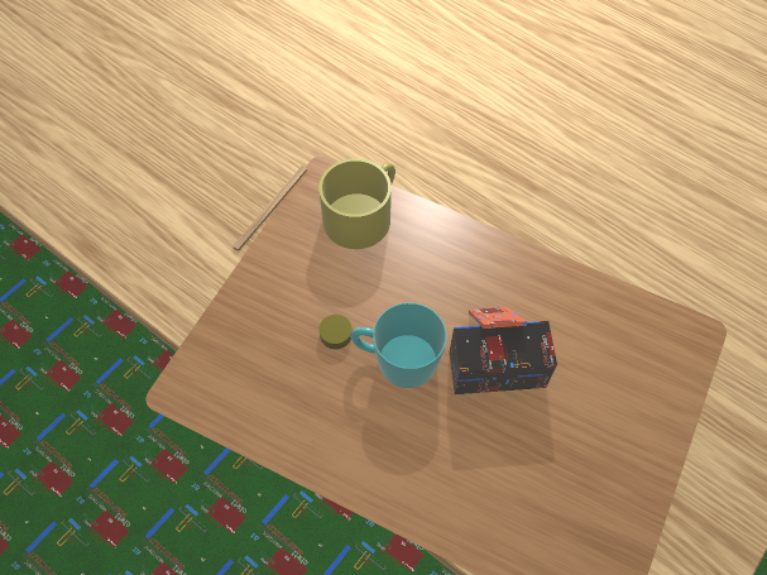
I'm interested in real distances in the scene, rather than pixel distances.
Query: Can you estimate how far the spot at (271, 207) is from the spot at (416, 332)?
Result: 265 millimetres.
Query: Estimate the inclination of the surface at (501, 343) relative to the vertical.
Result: 90°.
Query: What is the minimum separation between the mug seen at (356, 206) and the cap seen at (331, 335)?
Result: 105 millimetres.
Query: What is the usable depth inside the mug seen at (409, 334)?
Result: 69 millimetres.
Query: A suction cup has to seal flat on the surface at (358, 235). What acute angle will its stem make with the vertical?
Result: 90°.
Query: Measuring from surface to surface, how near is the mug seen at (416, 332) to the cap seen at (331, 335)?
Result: 15 millimetres.
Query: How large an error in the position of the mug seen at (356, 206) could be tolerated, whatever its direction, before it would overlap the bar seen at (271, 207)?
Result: 58 millimetres.
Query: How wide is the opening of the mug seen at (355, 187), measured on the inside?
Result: 82 millimetres.
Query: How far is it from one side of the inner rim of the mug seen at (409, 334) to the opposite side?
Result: 80 millimetres.
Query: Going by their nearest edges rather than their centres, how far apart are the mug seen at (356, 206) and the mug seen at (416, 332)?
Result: 128 millimetres.
